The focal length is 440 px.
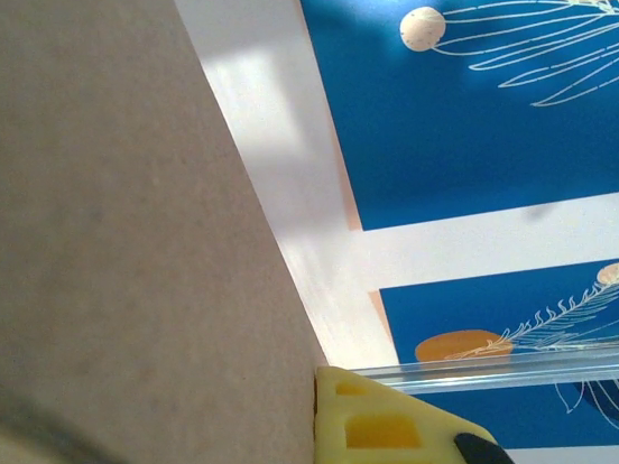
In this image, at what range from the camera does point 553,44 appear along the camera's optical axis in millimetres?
352

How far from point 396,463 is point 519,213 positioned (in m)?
0.497

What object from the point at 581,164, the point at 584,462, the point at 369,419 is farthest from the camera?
the point at 584,462

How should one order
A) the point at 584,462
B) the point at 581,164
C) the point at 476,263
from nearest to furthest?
the point at 581,164 → the point at 476,263 → the point at 584,462

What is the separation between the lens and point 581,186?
1.527 feet

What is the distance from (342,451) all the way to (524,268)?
1.906ft

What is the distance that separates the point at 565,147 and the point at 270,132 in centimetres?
28.7

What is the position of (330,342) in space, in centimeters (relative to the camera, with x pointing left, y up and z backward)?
(-3.4, -18.3, -73.6)

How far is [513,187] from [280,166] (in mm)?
248

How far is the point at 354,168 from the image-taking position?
17.90 inches

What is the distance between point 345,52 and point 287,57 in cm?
4.9

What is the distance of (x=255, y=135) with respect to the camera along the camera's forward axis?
0.425 meters

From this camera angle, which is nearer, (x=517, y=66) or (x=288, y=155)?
(x=517, y=66)

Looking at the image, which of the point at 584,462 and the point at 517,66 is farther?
the point at 584,462

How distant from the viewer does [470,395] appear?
30.47 inches

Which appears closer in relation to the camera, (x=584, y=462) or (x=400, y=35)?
(x=400, y=35)

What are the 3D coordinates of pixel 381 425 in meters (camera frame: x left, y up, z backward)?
(-0.012, -0.032, -0.072)

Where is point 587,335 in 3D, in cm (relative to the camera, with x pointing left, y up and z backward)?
(-44.1, -16.5, -70.1)

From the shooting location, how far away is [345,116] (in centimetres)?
40.8

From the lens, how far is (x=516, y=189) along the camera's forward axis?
472 millimetres

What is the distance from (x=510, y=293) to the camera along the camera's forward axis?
0.618 meters

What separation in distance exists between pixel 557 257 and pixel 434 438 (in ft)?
1.882

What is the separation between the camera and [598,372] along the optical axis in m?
0.730
